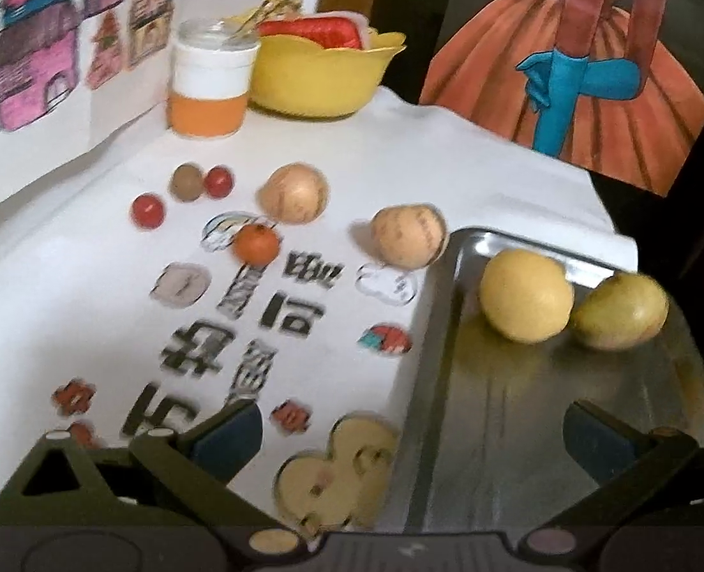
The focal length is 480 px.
Estimate depth: the surface at (486,508). A rough figure will do.
=> 19 cm
Depth to the surface at (241,366), please. A rough figure will do.
=> 24 cm
farther from camera: the surface at (599,36) or the surface at (242,269)?
=> the surface at (599,36)
Looking at this photo, what's the depth of the surface at (482,388)? A rough figure will do.
=> 25 cm
At what distance from the camera does the surface at (459,433) appear? A rough figure will do.
=> 23 cm
Estimate the real-world distance between the surface at (459,433) and the surface at (599,36). A rough figure will do.
=> 83 cm
